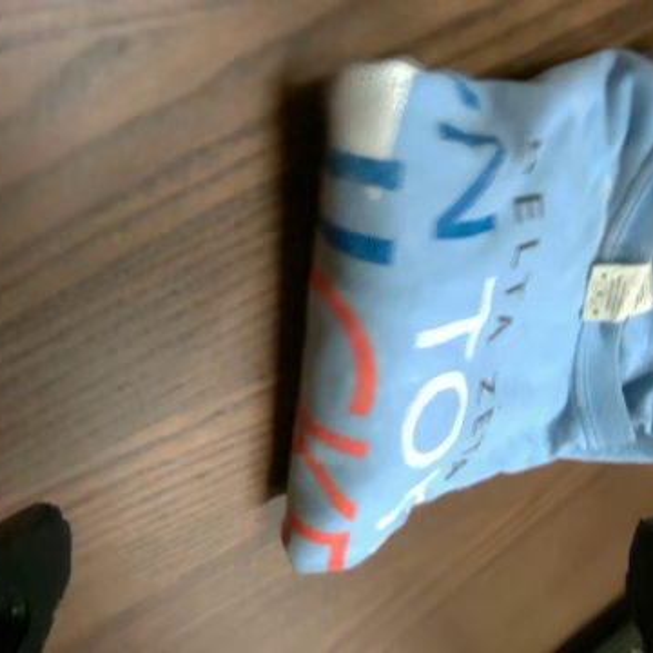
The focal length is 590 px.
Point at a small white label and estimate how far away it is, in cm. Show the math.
Location: (623, 283)
Opposite edges: (620, 265), (620, 320)
Size in pixels = 320 - 265 = 55 px
Physical size ≈ 2.6 cm
Depth = focal length × physical size / size in pixels = 590 × 2.6 / 55 = 27.9 cm
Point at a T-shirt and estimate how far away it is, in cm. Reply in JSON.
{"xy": [528, 216], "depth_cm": 20.9}
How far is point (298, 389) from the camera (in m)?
0.230
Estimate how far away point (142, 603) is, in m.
0.232
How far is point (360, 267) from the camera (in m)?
0.180
